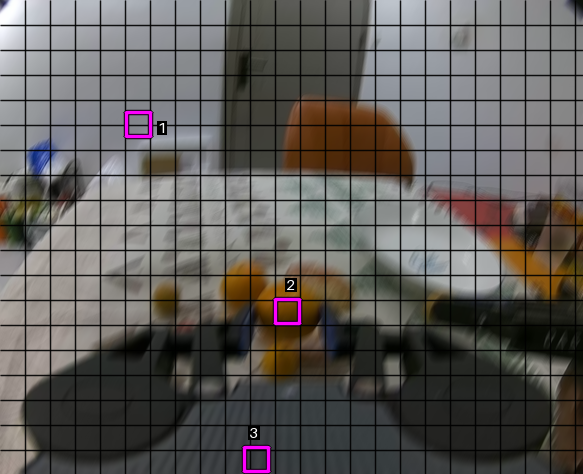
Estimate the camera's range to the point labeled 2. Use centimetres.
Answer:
About 13.3 centimetres
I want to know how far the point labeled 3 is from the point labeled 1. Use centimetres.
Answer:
About 177.2 centimetres
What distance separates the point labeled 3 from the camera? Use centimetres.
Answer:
About 3.7 centimetres
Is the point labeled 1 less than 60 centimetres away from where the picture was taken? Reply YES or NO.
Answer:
NO
